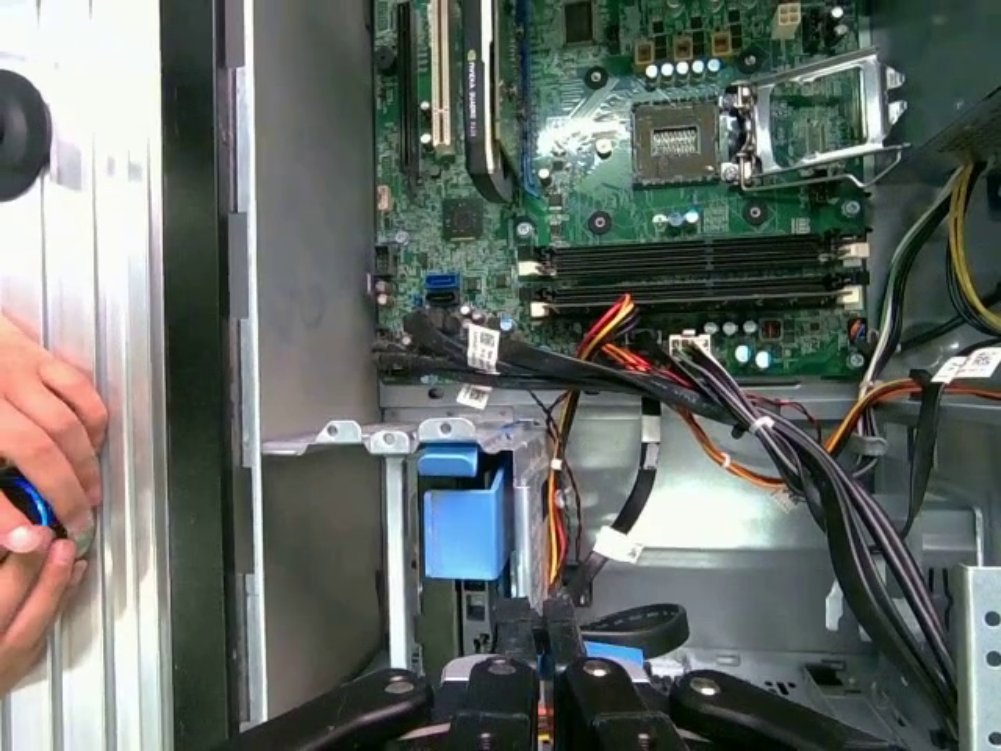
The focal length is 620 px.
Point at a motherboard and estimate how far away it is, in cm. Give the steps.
Position in the image: (574, 157)
Edge pixels: (377, 189), (861, 189)
Size in the image = 861 - 377 = 484 px
True size ≈ 23.9 cm
Distance = focal length × true size / size in the image = 620 × 23.9 / 484 = 30.6 cm
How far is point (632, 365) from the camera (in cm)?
26.4
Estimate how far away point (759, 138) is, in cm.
29.2
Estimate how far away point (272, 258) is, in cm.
23.5
